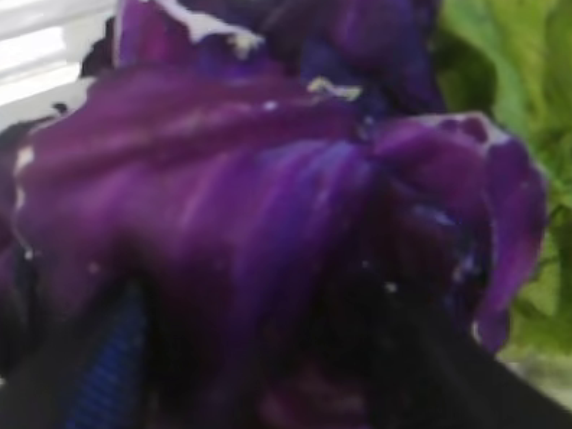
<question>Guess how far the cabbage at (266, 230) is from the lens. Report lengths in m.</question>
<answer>Depth: 0.105 meters.</answer>
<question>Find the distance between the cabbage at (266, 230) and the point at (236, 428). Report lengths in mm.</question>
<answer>My estimate is 35 millimeters.</answer>
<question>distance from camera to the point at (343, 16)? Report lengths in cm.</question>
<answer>About 11.8 centimeters from the camera.</answer>
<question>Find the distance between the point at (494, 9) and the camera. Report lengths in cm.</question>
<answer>Somewhere near 13.8 centimeters.</answer>
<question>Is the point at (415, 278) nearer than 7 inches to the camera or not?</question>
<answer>Yes.</answer>
